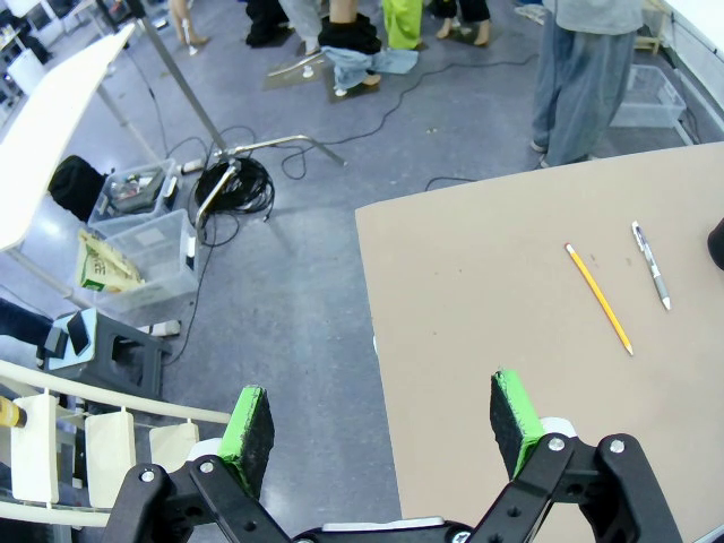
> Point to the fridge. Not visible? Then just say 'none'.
none
